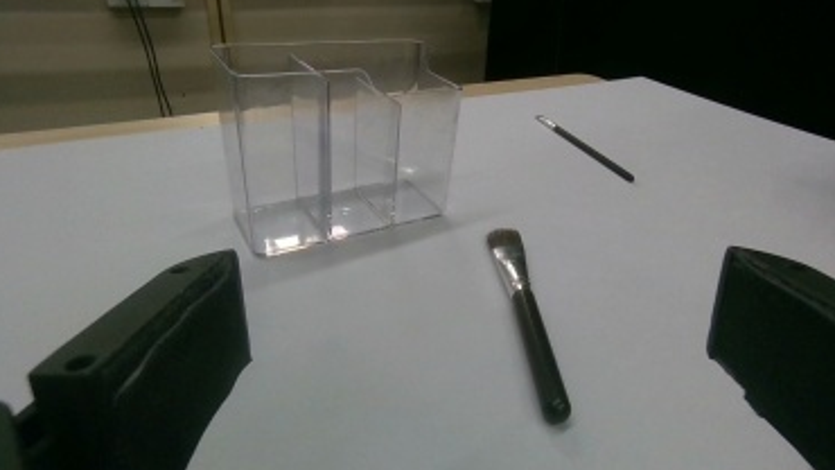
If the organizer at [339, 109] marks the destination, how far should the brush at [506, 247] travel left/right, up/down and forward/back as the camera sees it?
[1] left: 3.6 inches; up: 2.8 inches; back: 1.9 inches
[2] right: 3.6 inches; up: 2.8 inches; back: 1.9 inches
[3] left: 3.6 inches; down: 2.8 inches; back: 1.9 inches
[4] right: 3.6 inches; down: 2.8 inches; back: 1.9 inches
[1]
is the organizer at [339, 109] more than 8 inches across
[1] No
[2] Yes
[1]
